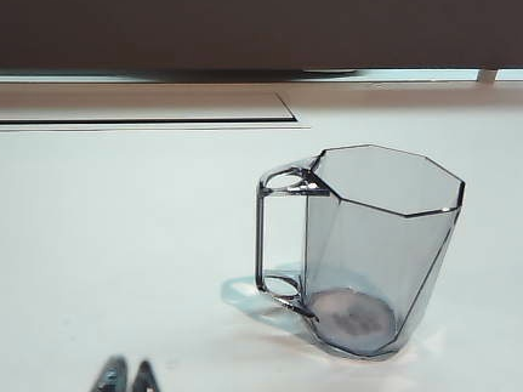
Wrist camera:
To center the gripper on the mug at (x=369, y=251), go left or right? Right
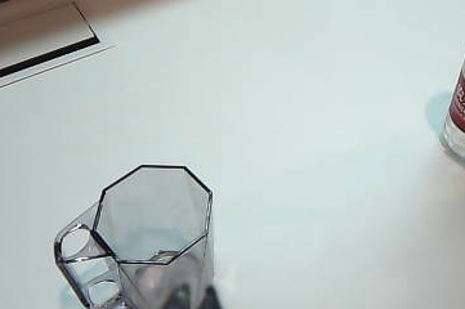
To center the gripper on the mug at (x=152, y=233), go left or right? Left
